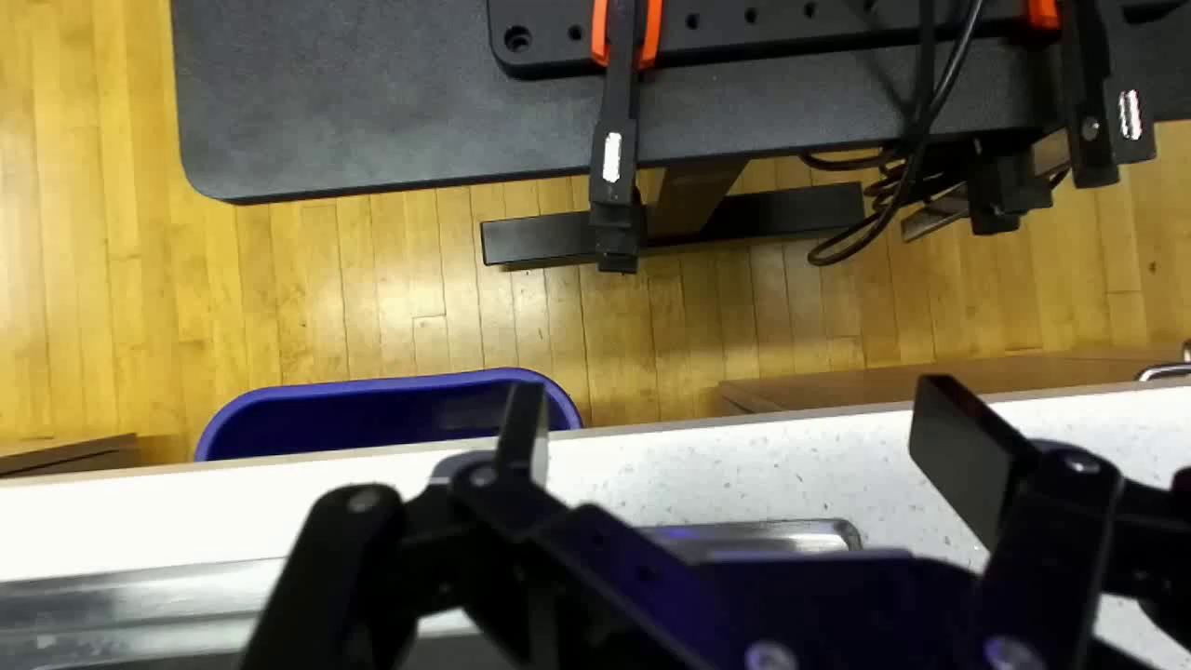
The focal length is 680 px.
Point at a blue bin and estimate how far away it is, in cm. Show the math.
Location: (372, 385)
Endpoints: (206, 427), (568, 396)
Apparent size = sqrt((568 - 206)**2 + (427 - 396)**2) = 363 px
Actual size ~ 35.8 cm
Depth = focal length * actual size / apparent size = 680 * 35.8 / 363 = 67.1 cm
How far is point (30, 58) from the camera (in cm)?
120.3
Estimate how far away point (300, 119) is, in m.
0.308
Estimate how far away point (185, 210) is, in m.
1.185
